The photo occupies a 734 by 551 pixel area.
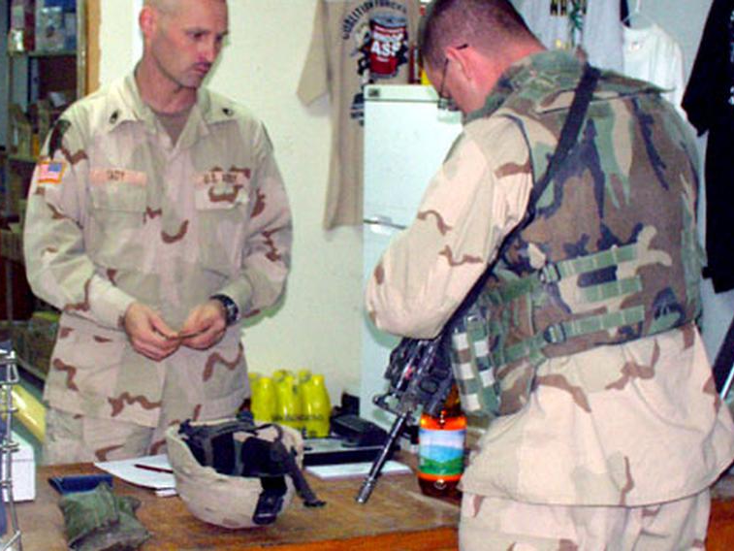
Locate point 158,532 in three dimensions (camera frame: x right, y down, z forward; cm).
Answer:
(-36, 44, 204)

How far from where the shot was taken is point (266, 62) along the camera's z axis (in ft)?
18.5

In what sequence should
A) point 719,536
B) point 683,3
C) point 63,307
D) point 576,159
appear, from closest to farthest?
point 576,159, point 719,536, point 63,307, point 683,3

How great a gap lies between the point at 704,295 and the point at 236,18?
3.02 metres

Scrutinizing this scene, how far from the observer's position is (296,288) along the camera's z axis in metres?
5.83

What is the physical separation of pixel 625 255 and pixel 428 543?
64 centimetres

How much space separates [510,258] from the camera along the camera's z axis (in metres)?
1.86

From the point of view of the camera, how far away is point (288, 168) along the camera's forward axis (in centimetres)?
577

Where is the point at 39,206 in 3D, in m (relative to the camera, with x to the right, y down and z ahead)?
(-0.80, -0.17, 2.89)

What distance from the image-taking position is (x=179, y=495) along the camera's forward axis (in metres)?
2.11

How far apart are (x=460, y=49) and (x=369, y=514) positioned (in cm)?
85

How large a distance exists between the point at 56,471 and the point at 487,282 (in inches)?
41.0

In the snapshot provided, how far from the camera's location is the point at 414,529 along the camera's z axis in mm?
2087

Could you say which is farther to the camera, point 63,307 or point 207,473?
point 63,307

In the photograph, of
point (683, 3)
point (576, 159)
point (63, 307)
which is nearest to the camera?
point (576, 159)

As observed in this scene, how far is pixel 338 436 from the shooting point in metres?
2.75

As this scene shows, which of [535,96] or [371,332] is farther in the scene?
[371,332]

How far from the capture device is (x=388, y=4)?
5710 millimetres

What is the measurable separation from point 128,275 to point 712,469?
5.19 ft

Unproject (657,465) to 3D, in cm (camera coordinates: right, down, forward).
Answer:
(45, 29, 183)

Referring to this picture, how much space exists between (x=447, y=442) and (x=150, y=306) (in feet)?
3.22

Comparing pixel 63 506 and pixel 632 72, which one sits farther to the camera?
pixel 632 72

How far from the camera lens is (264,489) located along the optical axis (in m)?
1.99
